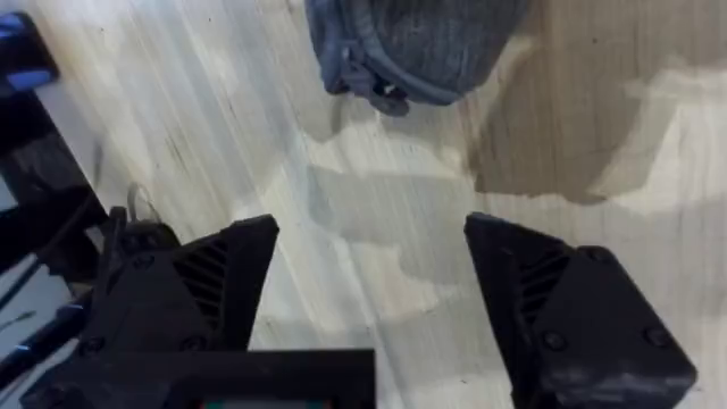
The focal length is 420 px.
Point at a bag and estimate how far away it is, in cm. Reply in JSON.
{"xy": [404, 50], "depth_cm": 13.5}
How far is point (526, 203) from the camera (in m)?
0.217
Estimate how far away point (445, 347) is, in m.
0.287
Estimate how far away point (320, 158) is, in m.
0.251
